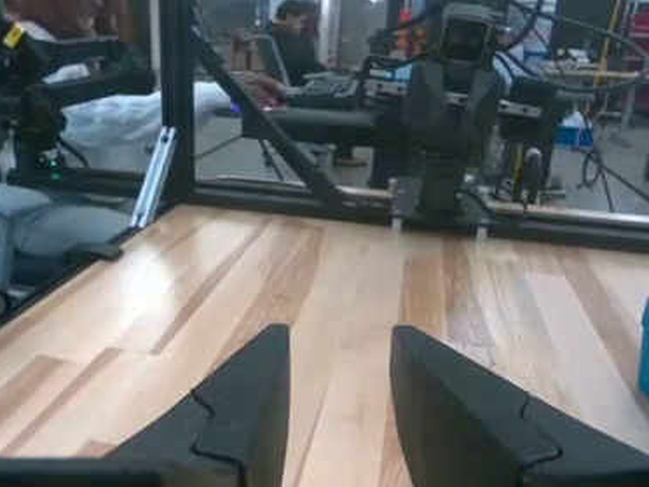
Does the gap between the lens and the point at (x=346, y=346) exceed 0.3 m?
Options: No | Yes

Yes

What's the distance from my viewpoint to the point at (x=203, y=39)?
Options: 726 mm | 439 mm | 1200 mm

726 mm

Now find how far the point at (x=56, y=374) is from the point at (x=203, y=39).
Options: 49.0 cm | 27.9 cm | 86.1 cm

49.0 cm

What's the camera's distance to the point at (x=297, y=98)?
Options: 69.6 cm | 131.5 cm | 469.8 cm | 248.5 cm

131.5 cm

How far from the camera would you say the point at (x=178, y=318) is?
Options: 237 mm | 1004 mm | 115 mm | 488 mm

488 mm

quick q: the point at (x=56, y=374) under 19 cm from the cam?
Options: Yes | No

No

